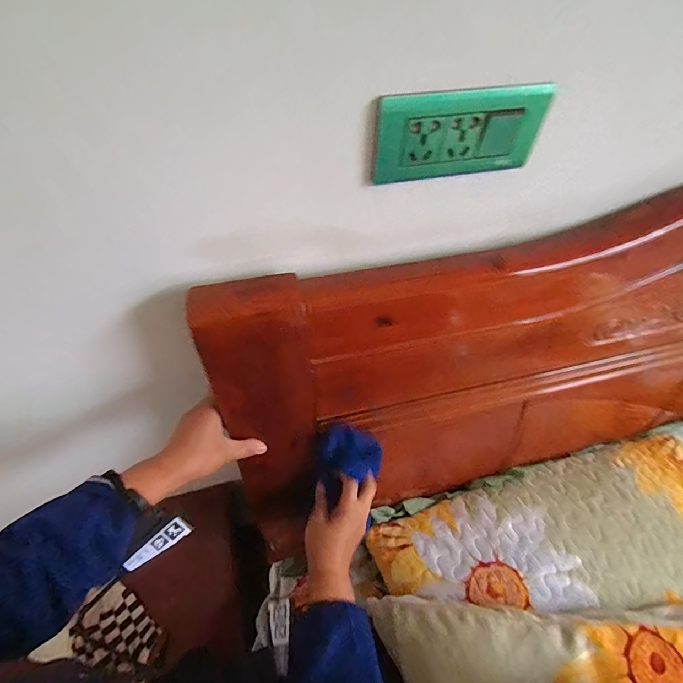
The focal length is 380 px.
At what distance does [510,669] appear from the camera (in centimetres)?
44.9

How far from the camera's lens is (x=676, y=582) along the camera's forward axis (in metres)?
0.549

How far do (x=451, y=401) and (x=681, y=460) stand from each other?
1.598 feet

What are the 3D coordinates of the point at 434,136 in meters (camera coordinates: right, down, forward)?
(0.078, -0.172, 0.319)

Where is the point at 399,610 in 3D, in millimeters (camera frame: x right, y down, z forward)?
(83, 387, 543)

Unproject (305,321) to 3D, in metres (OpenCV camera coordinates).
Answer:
(-0.036, -0.020, 0.382)

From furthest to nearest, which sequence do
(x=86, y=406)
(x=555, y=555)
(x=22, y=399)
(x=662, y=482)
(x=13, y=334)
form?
(x=662, y=482) → (x=555, y=555) → (x=86, y=406) → (x=22, y=399) → (x=13, y=334)

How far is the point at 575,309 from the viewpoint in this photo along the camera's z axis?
18.65 inches

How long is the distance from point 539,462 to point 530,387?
0.783 feet

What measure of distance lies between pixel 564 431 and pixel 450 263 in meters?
0.481

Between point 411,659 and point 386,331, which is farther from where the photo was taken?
point 411,659

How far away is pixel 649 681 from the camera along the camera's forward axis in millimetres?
455

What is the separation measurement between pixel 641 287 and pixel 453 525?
441 mm

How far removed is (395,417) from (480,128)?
1.114 feet

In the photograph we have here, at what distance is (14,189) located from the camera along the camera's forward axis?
28.7cm

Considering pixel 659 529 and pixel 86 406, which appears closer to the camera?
pixel 86 406

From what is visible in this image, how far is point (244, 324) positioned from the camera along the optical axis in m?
0.360

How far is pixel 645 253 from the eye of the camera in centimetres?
45.0

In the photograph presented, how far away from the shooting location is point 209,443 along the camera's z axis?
1.364 ft

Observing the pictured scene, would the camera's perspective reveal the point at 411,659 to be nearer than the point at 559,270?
No

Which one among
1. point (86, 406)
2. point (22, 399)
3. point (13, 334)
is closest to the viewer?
point (13, 334)

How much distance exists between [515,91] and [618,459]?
654 millimetres

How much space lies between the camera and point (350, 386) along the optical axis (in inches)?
18.19
